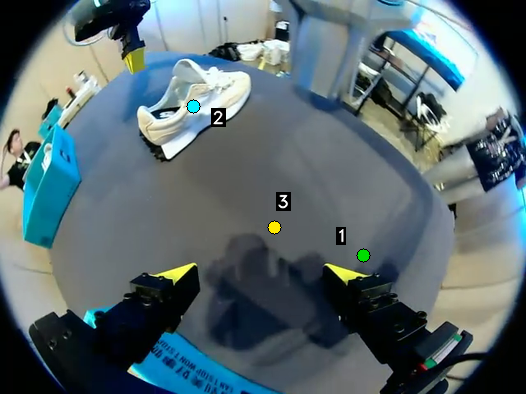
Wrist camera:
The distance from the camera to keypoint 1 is 269 millimeters.
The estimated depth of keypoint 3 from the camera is 283 millimeters.
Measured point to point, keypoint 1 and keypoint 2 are 413 millimeters apart.
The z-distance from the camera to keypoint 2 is 269 millimeters.
